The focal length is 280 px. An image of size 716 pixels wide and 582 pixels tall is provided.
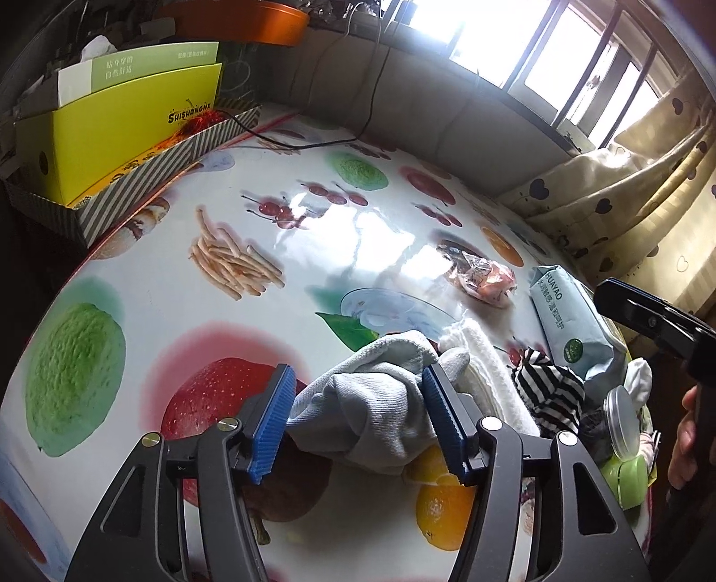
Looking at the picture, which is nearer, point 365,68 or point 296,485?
point 296,485

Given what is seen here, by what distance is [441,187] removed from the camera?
40.1 centimetres

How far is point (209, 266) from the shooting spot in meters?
0.155

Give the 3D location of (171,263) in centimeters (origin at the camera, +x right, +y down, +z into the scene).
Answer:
(-11.6, -2.3, 14.4)

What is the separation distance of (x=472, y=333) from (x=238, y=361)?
0.140 meters

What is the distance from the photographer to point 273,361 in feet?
0.450

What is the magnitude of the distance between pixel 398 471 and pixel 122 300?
0.175 m

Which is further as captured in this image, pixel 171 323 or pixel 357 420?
pixel 171 323

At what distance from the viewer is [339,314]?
0.566 feet

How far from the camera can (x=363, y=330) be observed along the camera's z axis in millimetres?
172

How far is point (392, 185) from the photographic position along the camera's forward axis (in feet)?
1.079

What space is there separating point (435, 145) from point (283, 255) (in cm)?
48.1

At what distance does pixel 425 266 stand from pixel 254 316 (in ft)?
0.504

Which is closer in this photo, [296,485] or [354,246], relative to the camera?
[296,485]

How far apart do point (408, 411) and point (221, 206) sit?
7.71 inches

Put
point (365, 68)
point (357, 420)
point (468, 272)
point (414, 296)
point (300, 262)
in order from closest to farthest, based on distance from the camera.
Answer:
point (357, 420)
point (300, 262)
point (414, 296)
point (468, 272)
point (365, 68)

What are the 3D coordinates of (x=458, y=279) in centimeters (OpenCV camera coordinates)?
(9.5, -2.0, 24.4)

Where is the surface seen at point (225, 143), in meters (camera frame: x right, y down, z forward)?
(-0.153, -0.184, 0.258)

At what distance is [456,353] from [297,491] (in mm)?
103

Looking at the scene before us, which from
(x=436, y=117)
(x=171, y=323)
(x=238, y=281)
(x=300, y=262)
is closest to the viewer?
(x=171, y=323)

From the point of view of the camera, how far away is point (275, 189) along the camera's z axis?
0.757ft

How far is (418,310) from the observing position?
0.658ft

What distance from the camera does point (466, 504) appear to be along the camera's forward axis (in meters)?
0.117
